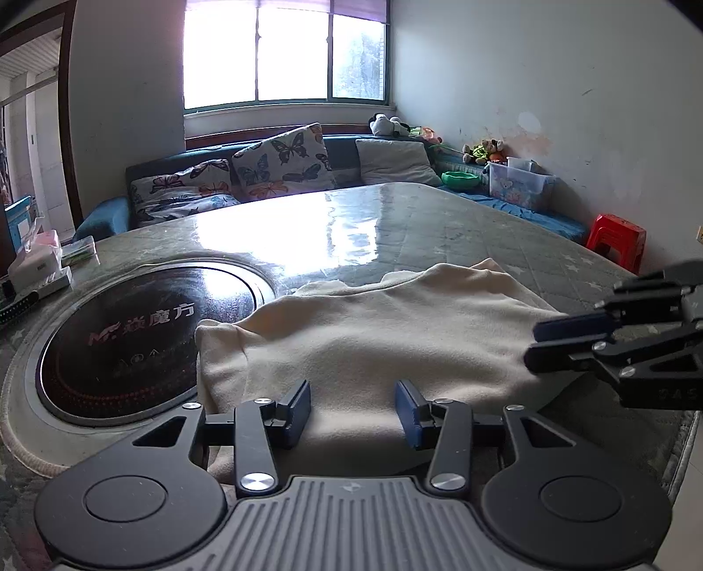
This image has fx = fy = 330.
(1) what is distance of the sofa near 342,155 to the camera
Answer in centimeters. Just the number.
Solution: 213.3
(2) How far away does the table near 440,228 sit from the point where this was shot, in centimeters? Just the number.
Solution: 45.5
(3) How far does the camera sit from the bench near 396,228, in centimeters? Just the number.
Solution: 44.9
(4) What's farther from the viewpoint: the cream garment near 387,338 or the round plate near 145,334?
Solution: round plate
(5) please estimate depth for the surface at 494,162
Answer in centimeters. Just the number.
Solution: 195.7
